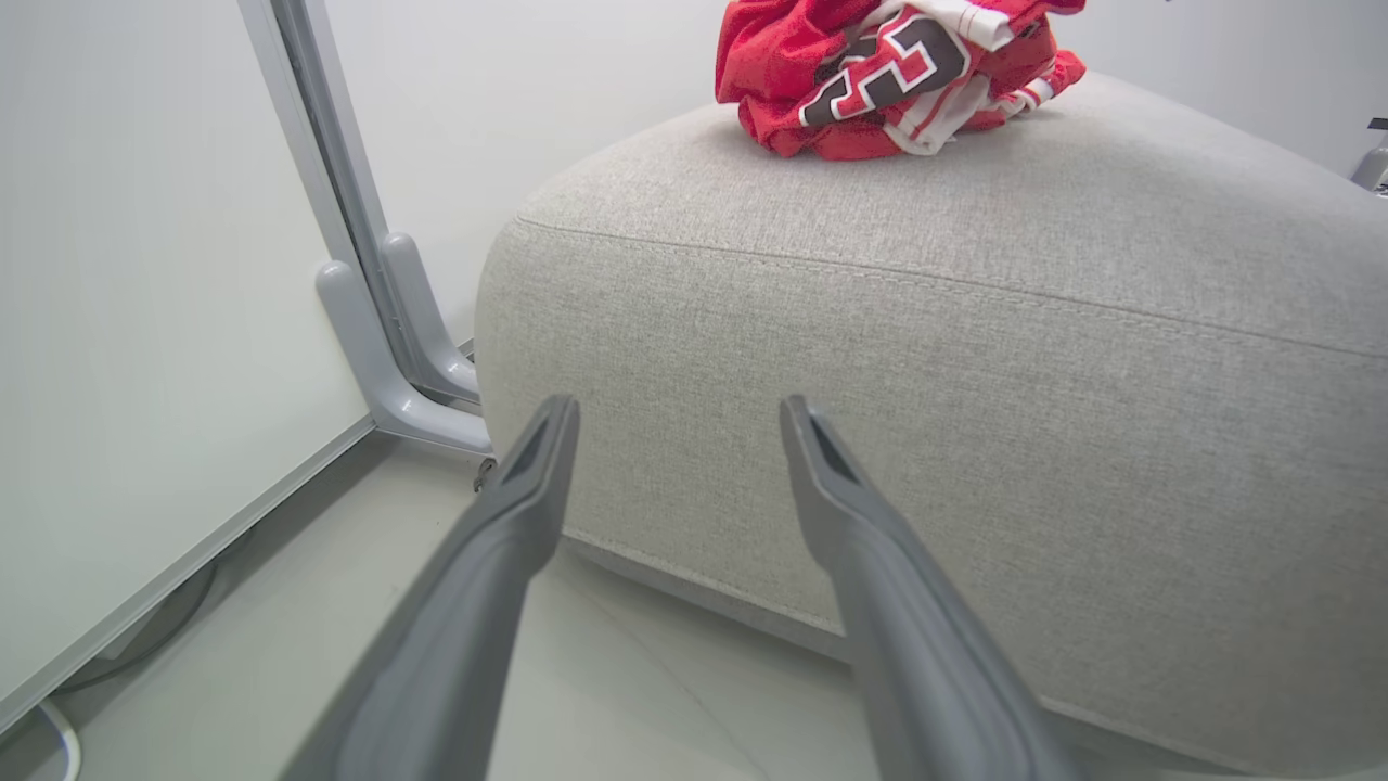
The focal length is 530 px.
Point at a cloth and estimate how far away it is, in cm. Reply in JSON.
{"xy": [855, 77], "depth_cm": 25.5}
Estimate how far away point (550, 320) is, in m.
0.295
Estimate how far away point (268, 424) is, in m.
0.459
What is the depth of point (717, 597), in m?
0.368
